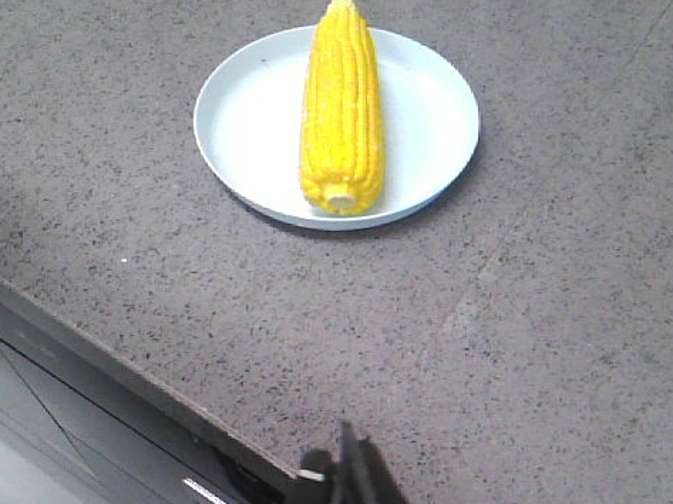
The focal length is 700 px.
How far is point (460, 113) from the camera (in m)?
0.46
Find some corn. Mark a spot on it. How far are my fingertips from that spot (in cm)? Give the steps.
Where the fingertips would meet: at (349, 501), depth ≈ 11.7 cm
Corn: at (343, 154), depth ≈ 39.8 cm
Forward = object depth - fingertip depth = 39.8 - 11.7 = 28.1 cm
Right of the fingertips ≈ 0.4 cm
Down from the fingertips ≈ -12.0 cm
Distance = sqrt(forward^2 + right^2 + down^2) = sqrt(28.1^2 + 0.4^2 + (-12.0)^2) = 30.6 cm
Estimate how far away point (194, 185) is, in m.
0.45
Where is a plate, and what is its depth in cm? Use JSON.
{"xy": [252, 97], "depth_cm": 48.5}
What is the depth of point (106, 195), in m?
0.44
